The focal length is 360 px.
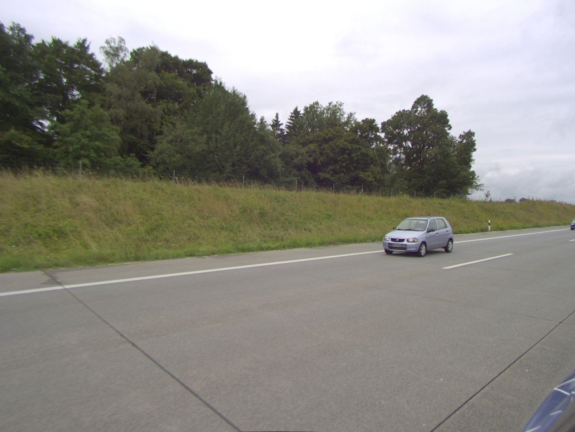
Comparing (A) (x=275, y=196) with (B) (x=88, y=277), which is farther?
(A) (x=275, y=196)

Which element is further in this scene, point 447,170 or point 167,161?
point 447,170

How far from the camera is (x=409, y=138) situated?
216 feet

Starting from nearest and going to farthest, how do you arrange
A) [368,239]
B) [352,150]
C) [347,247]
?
[347,247] < [368,239] < [352,150]

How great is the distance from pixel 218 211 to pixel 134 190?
453 centimetres

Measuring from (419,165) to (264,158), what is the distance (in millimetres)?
41732

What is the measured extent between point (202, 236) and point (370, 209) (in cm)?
1713

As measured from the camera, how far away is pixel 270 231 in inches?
793

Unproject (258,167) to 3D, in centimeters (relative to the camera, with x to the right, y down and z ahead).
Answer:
(-278, -445, 3370)

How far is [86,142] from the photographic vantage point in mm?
24373

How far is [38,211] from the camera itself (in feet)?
47.7

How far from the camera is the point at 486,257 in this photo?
1266 cm

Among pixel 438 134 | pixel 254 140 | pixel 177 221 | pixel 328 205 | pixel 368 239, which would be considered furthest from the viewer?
pixel 438 134

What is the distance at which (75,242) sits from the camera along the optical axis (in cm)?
1380

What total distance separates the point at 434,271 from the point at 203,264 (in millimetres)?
6352

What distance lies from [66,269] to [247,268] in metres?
4.90

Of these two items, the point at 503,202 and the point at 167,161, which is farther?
the point at 503,202

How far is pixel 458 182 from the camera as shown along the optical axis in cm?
5809

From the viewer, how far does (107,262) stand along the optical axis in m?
11.2

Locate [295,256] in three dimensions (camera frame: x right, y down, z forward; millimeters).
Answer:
(286, 1366, 12673)

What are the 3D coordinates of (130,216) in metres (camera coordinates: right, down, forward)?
(-7.38, 0.04, 16.62)

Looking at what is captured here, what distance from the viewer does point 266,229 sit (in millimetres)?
20314

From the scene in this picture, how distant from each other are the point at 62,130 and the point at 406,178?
56.4 meters
